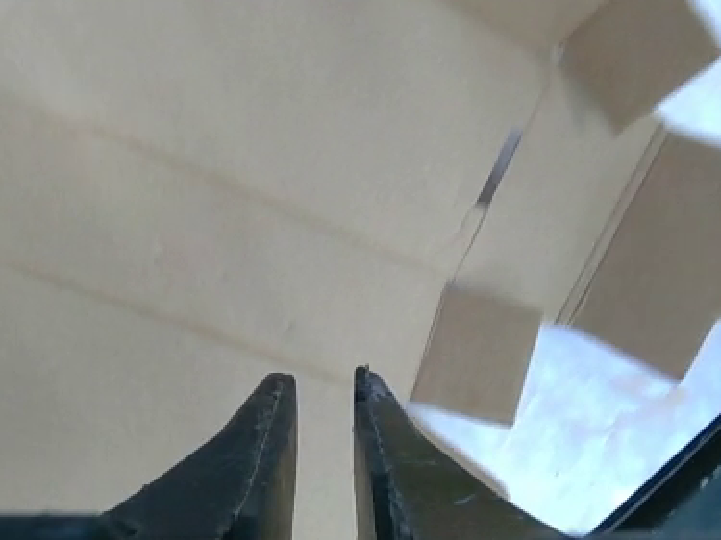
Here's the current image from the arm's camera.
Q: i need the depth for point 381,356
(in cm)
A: 28.6
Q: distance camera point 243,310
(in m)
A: 0.262
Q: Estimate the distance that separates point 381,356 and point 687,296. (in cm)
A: 11.5
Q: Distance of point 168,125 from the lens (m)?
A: 0.253
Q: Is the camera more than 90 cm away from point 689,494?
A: No.
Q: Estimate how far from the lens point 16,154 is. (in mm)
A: 231
